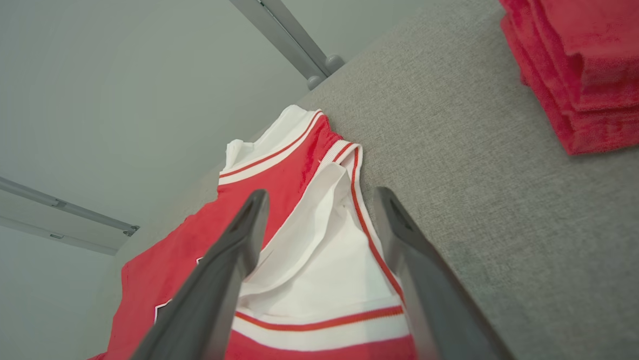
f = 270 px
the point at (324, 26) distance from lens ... 21 in
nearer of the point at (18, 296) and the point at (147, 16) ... the point at (147, 16)
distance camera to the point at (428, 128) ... 7 in
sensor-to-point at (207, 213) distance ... 12 in
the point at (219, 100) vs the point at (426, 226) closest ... the point at (426, 226)
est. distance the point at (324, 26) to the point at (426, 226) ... 21 in
